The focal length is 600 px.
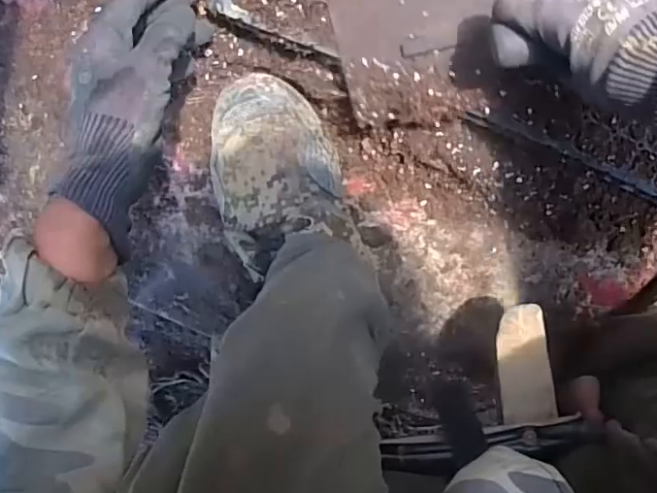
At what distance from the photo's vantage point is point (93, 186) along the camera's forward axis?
0.979 feet

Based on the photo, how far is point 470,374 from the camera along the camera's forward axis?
541 mm

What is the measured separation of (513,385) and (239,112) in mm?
270

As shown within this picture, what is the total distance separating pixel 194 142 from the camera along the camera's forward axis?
1.517 ft

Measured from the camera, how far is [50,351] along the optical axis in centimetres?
29.0

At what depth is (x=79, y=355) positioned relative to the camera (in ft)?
1.00

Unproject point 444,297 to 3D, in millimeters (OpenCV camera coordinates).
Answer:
(100, 45, 514)

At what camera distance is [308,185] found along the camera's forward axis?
1.378ft

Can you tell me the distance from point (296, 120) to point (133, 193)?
13.1 centimetres

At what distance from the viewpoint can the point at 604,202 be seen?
1.410 ft

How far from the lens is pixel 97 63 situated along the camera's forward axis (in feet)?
0.99

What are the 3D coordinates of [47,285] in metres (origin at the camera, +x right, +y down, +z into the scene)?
(-0.147, 0.021, 0.285)

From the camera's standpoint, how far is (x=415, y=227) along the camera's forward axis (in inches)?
19.00

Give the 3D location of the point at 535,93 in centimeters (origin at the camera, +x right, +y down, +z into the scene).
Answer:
(13.6, -10.3, 37.3)
